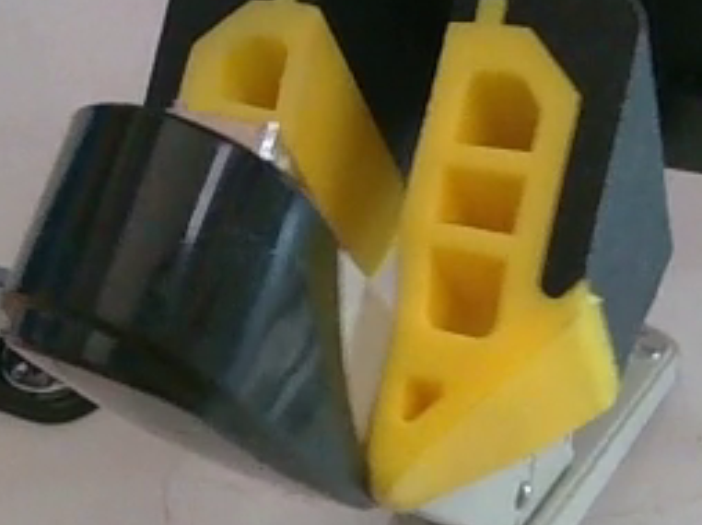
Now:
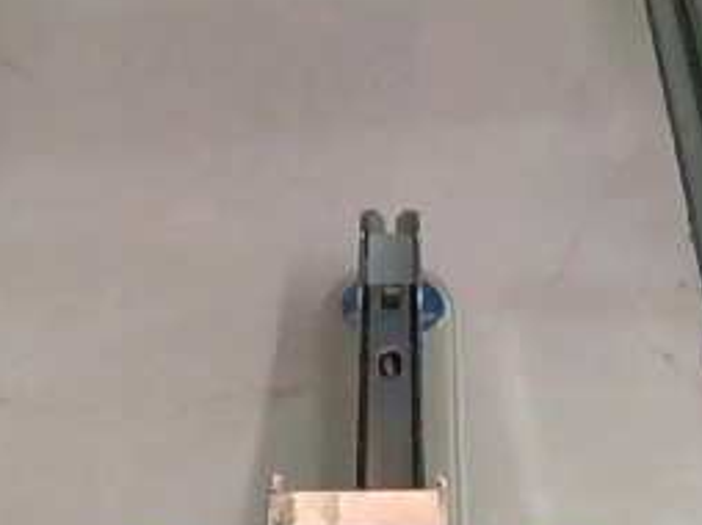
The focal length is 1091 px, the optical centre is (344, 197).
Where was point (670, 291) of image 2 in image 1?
out of view
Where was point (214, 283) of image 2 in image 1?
hidden
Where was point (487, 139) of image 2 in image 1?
out of view
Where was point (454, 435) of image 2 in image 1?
out of view
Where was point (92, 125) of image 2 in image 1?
hidden
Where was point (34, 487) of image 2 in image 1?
out of view
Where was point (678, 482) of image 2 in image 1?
out of view
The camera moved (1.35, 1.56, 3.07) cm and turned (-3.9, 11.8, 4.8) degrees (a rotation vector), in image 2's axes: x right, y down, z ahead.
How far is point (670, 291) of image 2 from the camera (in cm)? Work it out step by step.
In image 1: out of view, so can't triangulate
Estimated depth ≈ 32.3 cm
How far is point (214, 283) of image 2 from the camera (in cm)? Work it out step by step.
In image 1: hidden, so can't triangulate
Estimated depth ≈ 31.2 cm
